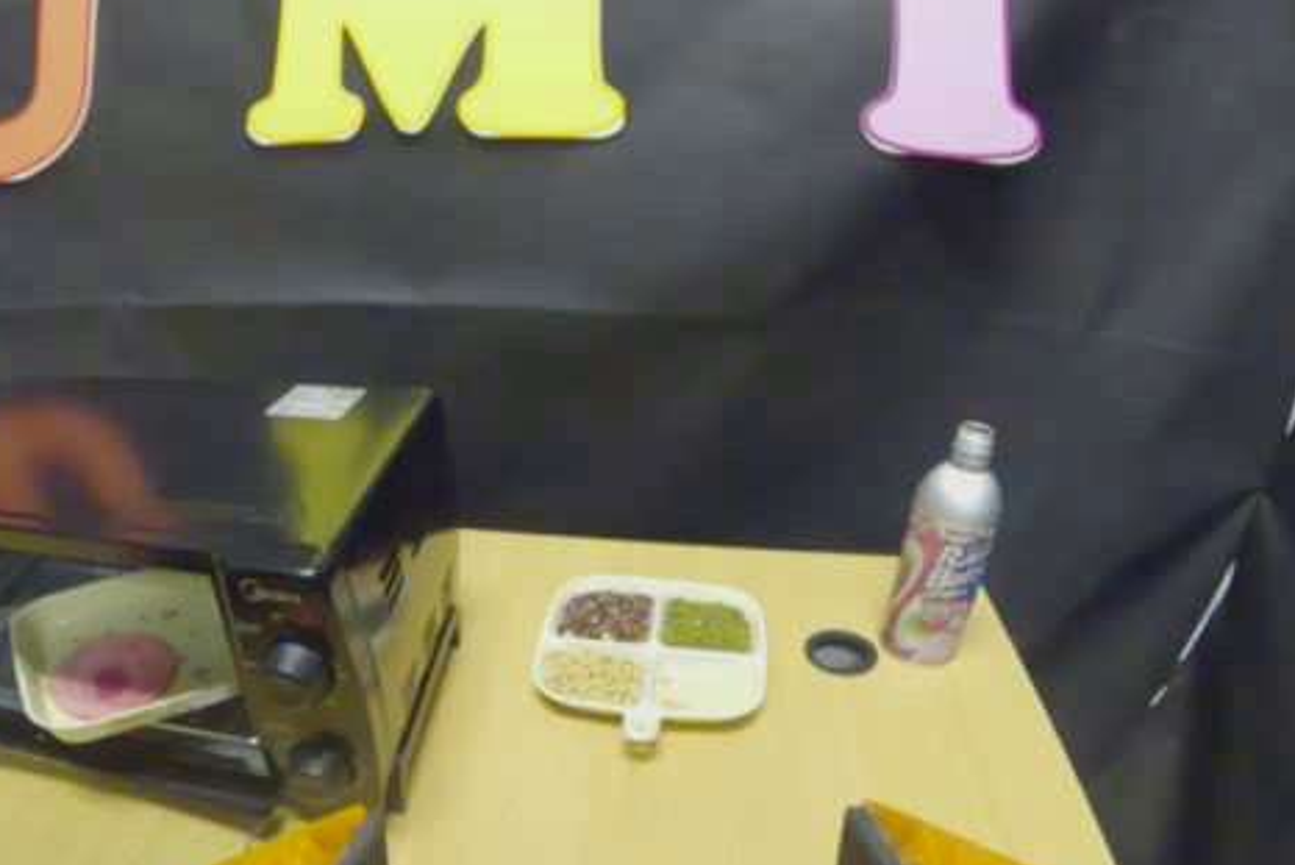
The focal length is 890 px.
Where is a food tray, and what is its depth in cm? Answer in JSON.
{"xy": [162, 599], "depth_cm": 52.1}
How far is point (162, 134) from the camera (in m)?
0.687
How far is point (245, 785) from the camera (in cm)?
44.4
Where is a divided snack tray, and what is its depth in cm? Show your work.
Location: (682, 682)
Edge pixels: (535, 649), (765, 671)
Apparent size = √((765 - 535)² + (671 - 649)²) = 231 px
Physical size ≈ 16.0 cm
Depth = focal length × physical size / apparent size = 890 × 16.0 / 231 = 61.6 cm
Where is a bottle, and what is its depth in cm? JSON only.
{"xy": [954, 510], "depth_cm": 56.7}
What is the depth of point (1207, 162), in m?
0.631
